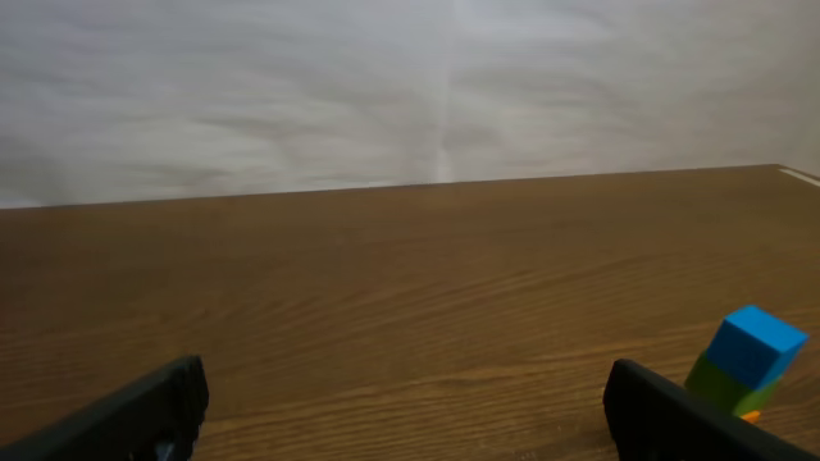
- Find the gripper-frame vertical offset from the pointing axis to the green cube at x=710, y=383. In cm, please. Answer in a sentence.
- It's 10.5 centimetres down.
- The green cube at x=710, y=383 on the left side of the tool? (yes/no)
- No
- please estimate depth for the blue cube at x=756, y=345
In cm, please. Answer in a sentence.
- That's 20.7 centimetres.
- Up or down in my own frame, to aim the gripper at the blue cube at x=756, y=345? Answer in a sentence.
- Move down.
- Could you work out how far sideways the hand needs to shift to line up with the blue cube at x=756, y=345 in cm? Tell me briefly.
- 17.3 centimetres to the right or so.
